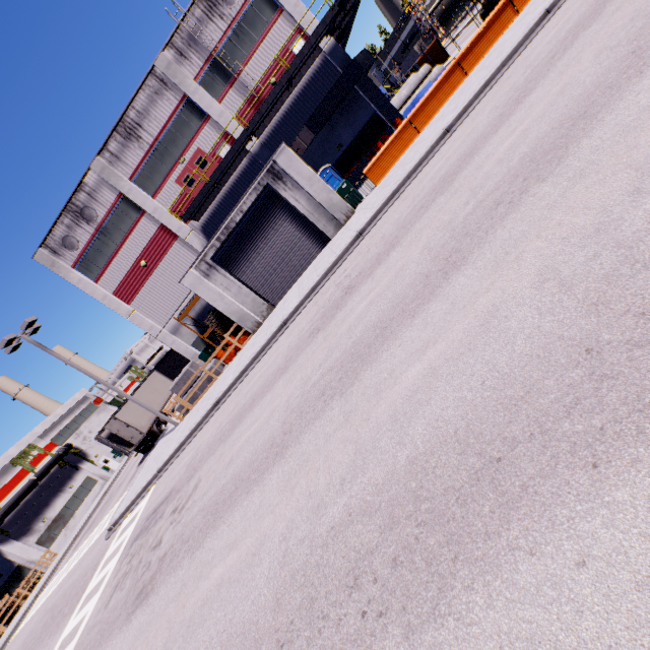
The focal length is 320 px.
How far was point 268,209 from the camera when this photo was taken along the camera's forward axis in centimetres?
1731

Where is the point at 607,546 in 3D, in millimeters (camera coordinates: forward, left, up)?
(2068, -1800, -1412)

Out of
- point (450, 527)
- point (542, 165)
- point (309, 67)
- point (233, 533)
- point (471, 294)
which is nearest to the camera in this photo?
point (450, 527)

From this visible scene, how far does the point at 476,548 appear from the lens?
8.75 feet

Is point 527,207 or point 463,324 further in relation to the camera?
point 527,207

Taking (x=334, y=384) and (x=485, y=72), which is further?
(x=485, y=72)

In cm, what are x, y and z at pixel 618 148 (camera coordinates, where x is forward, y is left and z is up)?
(434, -392, 236)

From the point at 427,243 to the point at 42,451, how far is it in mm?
51581

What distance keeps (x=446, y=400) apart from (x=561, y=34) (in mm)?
11962

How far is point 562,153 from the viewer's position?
17.6 ft

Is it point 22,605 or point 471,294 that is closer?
point 471,294

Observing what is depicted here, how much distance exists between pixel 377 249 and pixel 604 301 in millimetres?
7807

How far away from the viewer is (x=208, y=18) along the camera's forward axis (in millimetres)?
20562

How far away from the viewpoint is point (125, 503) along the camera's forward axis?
17766 mm

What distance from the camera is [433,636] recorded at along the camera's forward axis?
2.53 m

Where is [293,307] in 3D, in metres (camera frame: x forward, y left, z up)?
(14.37, 1.41, 0.79)

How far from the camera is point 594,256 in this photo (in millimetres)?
3553

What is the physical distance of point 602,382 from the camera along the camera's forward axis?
8.84 ft

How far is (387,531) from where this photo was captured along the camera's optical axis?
3.46 m

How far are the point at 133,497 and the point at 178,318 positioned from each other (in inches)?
488

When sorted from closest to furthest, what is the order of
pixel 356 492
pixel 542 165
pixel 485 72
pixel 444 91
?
pixel 356 492, pixel 542 165, pixel 485 72, pixel 444 91

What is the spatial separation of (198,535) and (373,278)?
25.0 feet

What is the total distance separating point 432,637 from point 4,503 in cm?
4830
